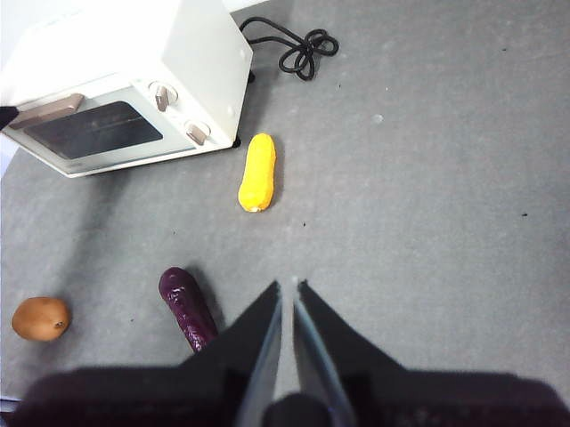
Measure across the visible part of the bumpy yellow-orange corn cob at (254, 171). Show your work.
Physical size ≈ 4.4 cm
Edges: (244, 169), (274, 176)
Size in the image = √((274 − 244)² + (176 − 169)²) = 31 px
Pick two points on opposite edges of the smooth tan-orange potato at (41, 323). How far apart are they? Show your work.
Physical size ≈ 6.4 cm
Edges: (41, 296), (41, 341)
Size in the image = 341 − 296 = 45 px
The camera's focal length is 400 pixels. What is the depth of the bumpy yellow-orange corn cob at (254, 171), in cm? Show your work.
Depth = focal length × physical size / size in the image = 400 × 4.4 / 31 = 56.8 cm
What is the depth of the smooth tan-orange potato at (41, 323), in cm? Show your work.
Depth = focal length × physical size / size in the image = 400 × 6.4 / 45 = 56.9 cm
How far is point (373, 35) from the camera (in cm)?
64.6
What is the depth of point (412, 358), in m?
0.40
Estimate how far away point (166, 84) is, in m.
0.51
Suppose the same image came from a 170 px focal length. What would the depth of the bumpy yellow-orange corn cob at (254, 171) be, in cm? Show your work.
Depth = focal length × physical size / size in the image = 170 × 4.4 / 31 = 24.1 cm
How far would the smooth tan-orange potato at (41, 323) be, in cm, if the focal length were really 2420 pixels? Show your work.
Depth = focal length × physical size / size in the image = 2420 × 6.4 / 45 = 344.2 cm
